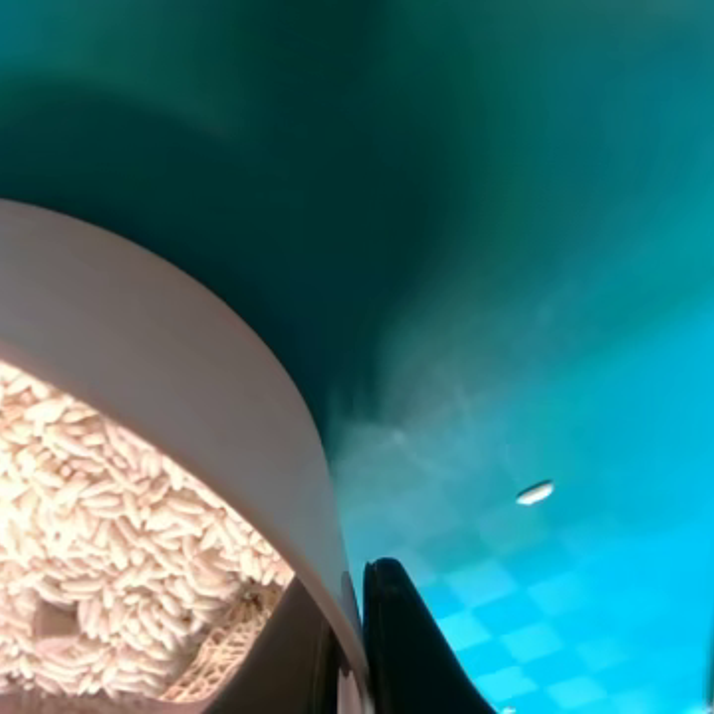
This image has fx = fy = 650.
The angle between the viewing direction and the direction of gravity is 33°.
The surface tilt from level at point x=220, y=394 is 87°.
